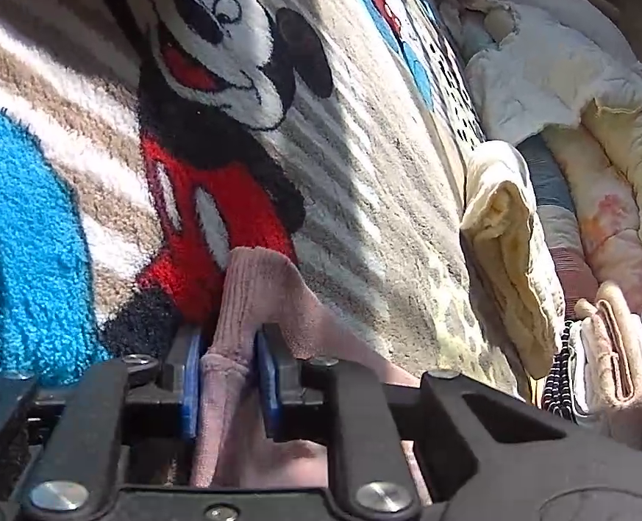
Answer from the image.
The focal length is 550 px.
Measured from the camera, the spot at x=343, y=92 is 34.3 centimetres away.
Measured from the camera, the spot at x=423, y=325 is 34.2 centimetres away.
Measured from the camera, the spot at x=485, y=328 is 49.4 centimetres away.
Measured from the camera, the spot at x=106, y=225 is 14.2 centimetres away.
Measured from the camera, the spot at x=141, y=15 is 18.8 centimetres away.
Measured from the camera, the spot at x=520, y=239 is 51.4 centimetres away.
